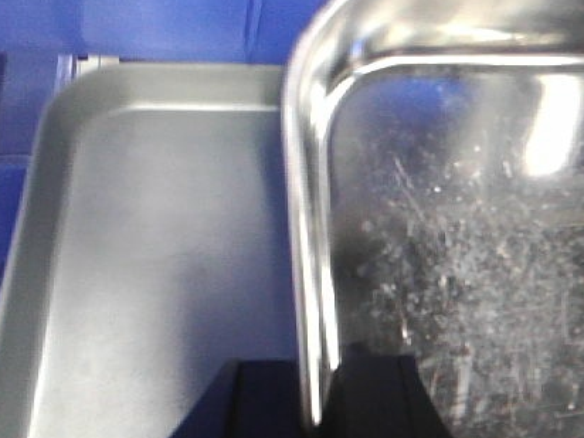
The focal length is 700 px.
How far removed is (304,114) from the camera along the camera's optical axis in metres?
0.180

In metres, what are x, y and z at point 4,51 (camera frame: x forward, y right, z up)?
(0.276, -0.112, 0.065)

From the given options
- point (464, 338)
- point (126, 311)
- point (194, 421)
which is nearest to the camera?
point (194, 421)

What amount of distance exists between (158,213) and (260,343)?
0.204ft

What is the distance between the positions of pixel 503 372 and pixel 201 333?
0.355 feet

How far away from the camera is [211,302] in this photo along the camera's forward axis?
0.243 metres

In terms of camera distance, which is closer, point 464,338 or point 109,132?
point 464,338

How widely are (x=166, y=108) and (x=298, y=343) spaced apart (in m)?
0.191

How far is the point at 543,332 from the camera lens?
0.167 meters

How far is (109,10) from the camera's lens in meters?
0.263

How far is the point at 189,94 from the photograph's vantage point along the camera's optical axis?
28.5 cm

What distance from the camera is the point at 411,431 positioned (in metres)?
0.088

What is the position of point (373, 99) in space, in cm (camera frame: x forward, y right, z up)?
(18.6, 2.2, 3.2)

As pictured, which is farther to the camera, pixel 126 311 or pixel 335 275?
pixel 126 311

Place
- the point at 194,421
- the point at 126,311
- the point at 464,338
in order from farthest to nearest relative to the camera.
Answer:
the point at 126,311 > the point at 464,338 > the point at 194,421

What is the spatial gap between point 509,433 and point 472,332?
0.023 m

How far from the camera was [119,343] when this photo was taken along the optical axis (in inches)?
9.08

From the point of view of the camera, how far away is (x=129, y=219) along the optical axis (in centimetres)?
25.5

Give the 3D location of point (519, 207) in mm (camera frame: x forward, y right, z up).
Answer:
(175, 57, 3)

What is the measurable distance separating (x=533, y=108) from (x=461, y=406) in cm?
8.1

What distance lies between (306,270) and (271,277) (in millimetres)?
121

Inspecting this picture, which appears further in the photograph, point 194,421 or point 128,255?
point 128,255

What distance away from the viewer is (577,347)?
168 millimetres
